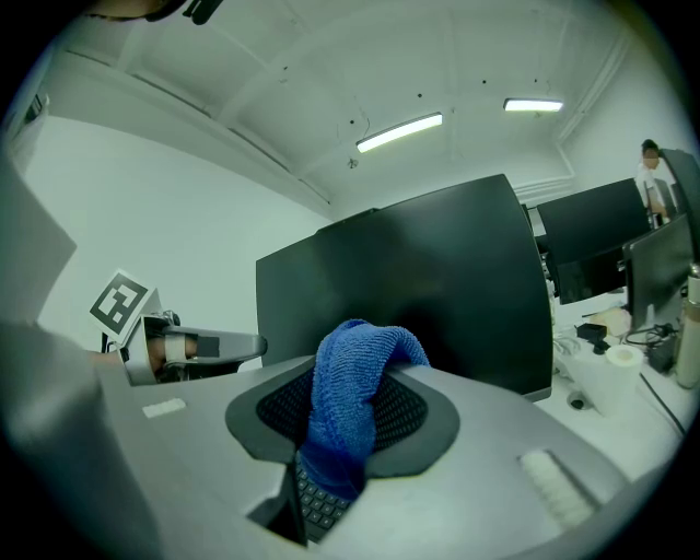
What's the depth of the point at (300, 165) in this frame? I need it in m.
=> roughly 2.51 m
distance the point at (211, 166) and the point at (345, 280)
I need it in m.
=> roughly 1.97 m
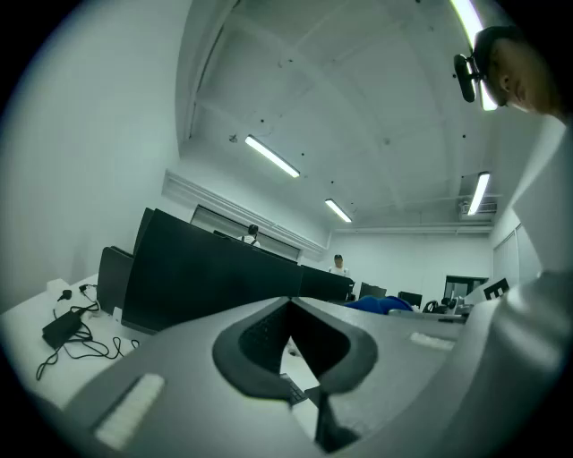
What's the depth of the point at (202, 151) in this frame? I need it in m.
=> roughly 2.67 m
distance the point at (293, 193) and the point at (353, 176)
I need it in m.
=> roughly 1.82 m
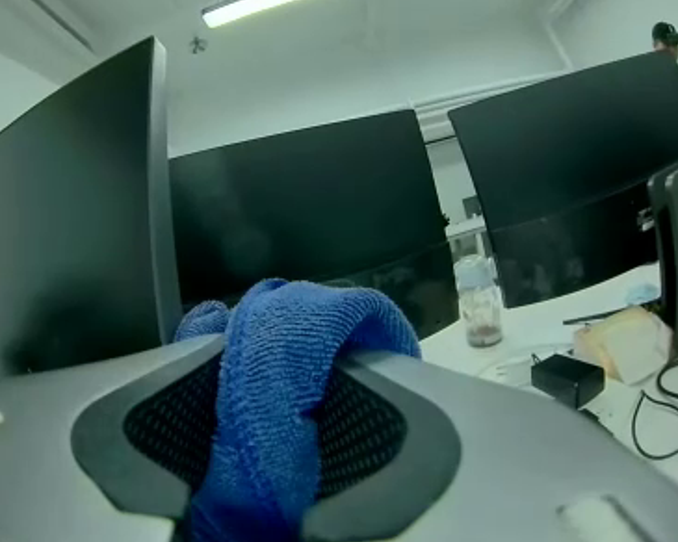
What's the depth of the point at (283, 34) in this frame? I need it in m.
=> roughly 2.29 m
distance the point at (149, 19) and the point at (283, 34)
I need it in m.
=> roughly 1.44 m
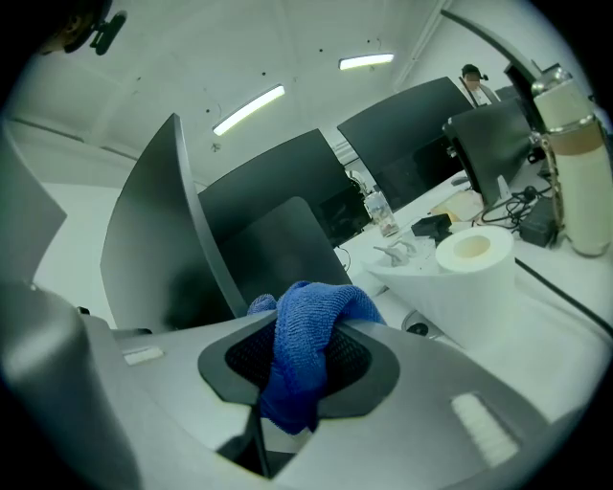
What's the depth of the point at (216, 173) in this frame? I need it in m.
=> roughly 3.00 m
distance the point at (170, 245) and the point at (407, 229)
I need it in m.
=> roughly 0.63 m
